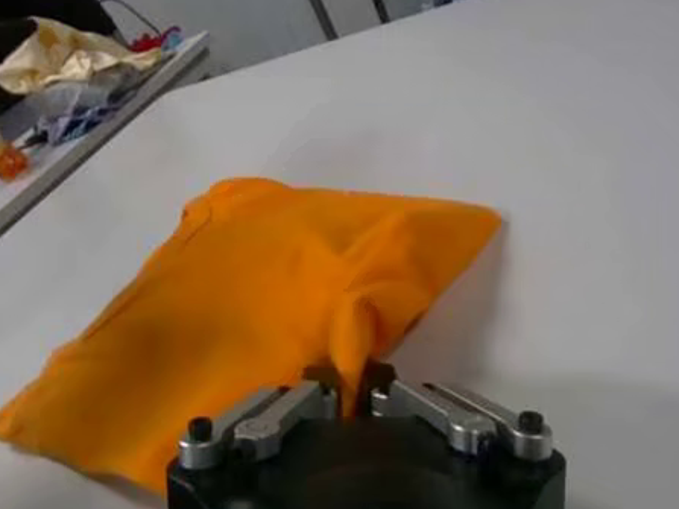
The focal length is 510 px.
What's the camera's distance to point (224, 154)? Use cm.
54.1
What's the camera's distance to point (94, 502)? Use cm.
26.3
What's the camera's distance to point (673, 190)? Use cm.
23.6
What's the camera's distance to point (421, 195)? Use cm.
32.4
